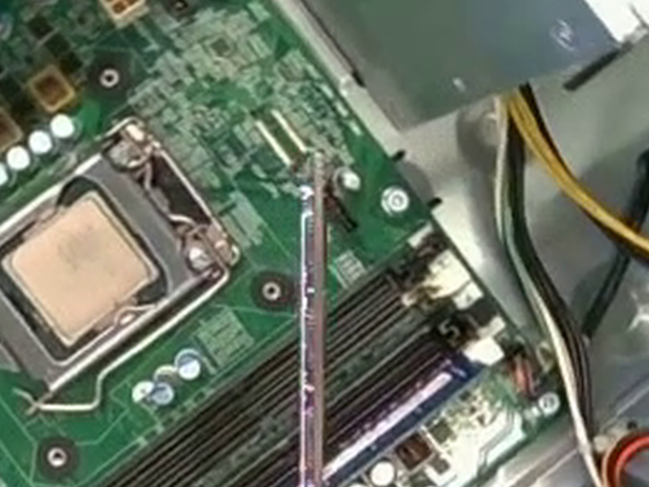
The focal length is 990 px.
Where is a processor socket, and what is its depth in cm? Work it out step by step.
Pixel: (121, 250)
Opposite edges: (41, 199), (153, 339)
Size in pixels = sqrt((153 - 41)^2 + (339 - 199)^2) = 179 px
Real size: about 4.9 cm
Depth = focal length * real size / size in pixels = 990 * 4.9 / 179 = 27.1 cm
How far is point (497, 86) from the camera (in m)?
0.196
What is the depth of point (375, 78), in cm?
27.7
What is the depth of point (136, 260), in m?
0.270
